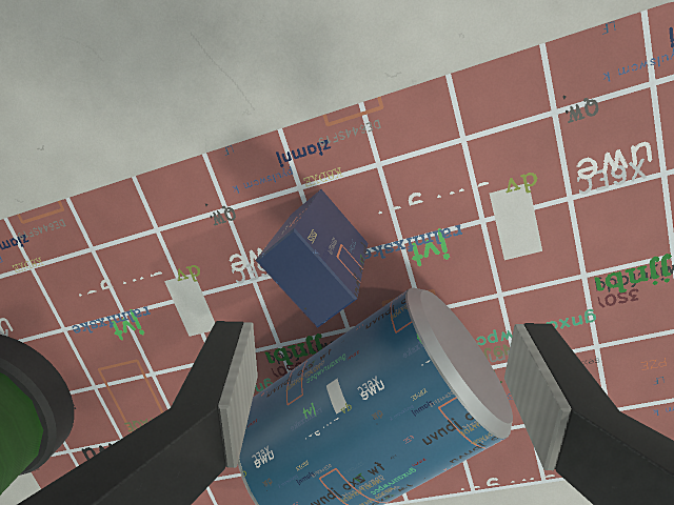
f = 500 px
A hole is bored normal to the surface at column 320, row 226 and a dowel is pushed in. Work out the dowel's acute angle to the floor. About 0 degrees.
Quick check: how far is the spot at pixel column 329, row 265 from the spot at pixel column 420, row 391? About 6.0 centimetres.
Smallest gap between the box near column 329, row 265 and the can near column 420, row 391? About 2.1 centimetres.
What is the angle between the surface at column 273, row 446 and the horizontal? About 42 degrees.
